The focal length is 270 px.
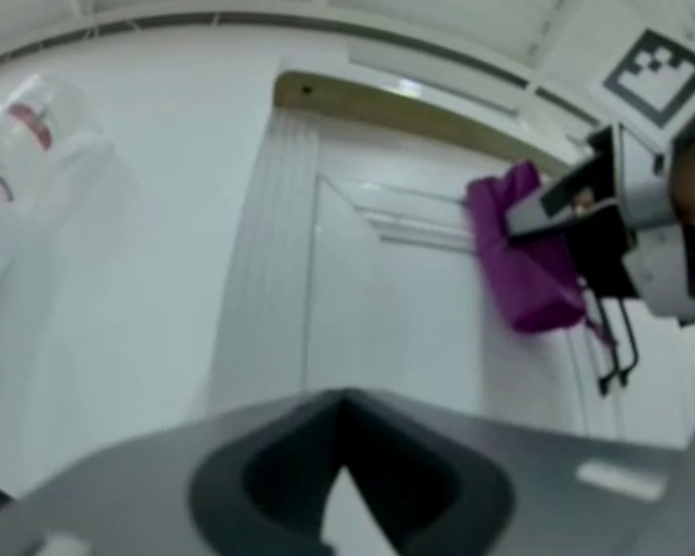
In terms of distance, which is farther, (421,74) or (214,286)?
(421,74)

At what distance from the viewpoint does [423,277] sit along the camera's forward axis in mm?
194

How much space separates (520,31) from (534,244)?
2688 millimetres

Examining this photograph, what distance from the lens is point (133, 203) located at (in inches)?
26.42

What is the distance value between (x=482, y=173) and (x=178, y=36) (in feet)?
7.027

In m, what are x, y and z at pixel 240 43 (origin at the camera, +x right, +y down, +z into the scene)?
(-0.647, -1.425, 1.235)

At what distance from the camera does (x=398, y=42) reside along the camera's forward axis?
5.201 feet

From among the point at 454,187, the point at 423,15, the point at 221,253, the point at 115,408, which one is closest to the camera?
the point at 454,187

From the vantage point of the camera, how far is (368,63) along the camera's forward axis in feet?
5.248

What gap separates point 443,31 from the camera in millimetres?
1563

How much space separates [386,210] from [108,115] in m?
1.367

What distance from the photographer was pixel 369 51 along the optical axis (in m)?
1.541

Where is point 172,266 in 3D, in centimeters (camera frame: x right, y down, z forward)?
(-45.5, -2.5, 62.7)

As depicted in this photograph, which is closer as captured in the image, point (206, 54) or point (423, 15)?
point (206, 54)

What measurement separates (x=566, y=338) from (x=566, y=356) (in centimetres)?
1.7

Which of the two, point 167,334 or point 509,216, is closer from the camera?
point 509,216

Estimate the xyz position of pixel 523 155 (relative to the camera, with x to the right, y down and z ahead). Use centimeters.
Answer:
(22.5, -15.2, 28.8)

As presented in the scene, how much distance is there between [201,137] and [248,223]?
946 mm

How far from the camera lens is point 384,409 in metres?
0.092

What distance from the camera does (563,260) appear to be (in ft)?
0.568

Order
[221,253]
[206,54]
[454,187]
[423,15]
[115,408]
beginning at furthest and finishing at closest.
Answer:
[423,15], [206,54], [221,253], [115,408], [454,187]

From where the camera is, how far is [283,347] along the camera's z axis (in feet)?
0.479

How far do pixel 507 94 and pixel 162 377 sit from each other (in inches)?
110.27
